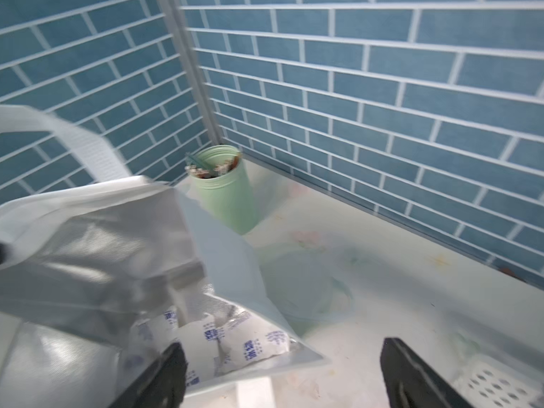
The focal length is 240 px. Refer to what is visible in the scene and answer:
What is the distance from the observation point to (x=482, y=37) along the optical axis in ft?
0.92

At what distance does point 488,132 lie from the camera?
32.4 centimetres

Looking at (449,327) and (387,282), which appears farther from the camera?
(387,282)

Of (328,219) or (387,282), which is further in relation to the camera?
(328,219)

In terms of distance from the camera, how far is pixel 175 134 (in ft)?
2.52

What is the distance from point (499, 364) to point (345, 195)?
15.30 inches

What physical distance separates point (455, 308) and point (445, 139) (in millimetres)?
253

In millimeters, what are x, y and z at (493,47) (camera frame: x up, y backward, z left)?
(171, -278, -258)

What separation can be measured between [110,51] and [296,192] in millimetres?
532

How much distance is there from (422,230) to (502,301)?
6.44 inches

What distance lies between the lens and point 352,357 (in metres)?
0.35

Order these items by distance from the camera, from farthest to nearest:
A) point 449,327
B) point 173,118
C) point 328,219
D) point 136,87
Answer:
point 173,118 → point 136,87 → point 328,219 → point 449,327

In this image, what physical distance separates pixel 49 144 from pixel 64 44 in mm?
195

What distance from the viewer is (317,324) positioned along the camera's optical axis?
393mm

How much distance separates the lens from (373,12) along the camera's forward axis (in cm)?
33.8

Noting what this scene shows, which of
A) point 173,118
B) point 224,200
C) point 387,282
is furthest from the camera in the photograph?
point 173,118

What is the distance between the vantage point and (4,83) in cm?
47.2

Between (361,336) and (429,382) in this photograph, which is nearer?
(429,382)

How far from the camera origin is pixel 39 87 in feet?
1.67

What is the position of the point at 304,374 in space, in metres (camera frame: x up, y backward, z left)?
(-0.239, -0.350, -0.049)

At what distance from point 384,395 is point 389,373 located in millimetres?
328

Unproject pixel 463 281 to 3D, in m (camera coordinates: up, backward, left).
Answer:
(-0.126, -0.400, -0.332)

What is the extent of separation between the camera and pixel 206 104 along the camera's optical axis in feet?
2.50
